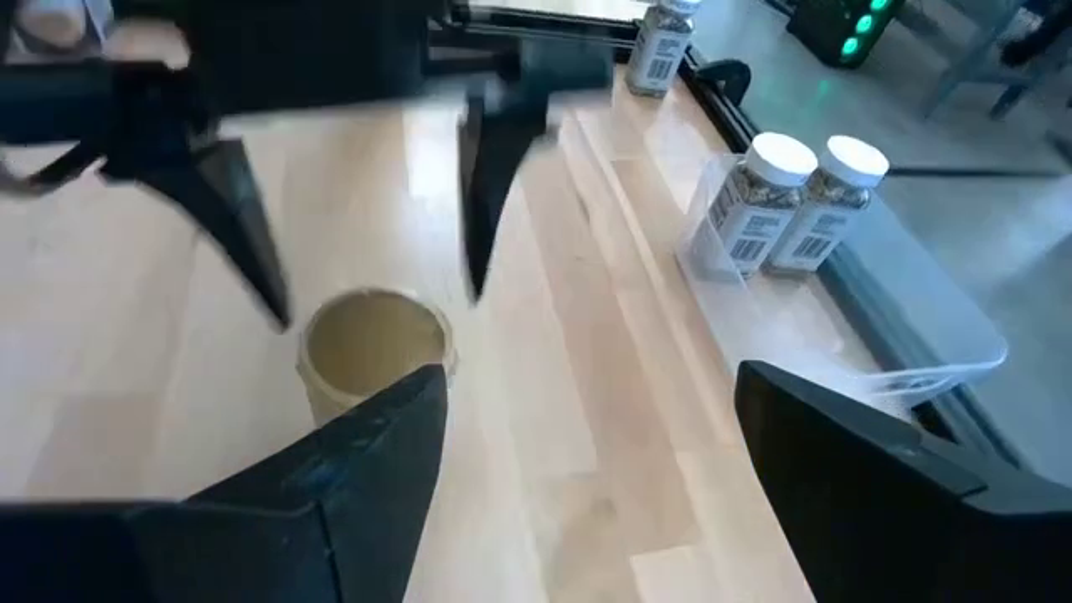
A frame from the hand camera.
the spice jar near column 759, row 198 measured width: 53 mm
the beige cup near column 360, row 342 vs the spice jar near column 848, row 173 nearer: The beige cup
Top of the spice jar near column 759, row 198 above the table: 112 mm
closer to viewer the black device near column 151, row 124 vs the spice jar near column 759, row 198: The black device
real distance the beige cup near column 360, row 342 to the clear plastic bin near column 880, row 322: 379 mm
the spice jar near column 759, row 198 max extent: 84 mm
